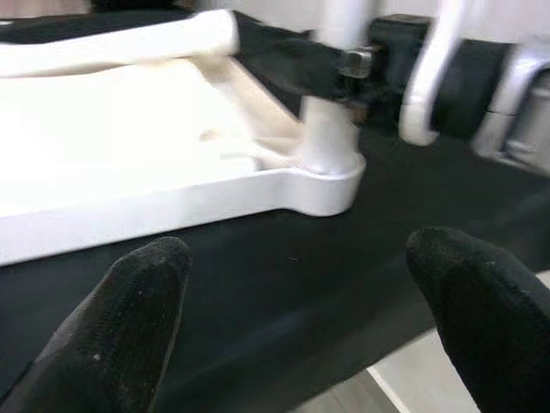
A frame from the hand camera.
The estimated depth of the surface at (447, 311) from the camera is 0.08 metres.
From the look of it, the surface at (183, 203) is 0.22 metres from the camera.
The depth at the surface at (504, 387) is 0.06 metres.
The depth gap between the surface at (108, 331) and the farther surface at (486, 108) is 0.10 metres.
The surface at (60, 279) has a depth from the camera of 0.20 metres.
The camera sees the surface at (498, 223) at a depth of 0.26 metres.
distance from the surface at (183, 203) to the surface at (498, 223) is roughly 0.23 metres
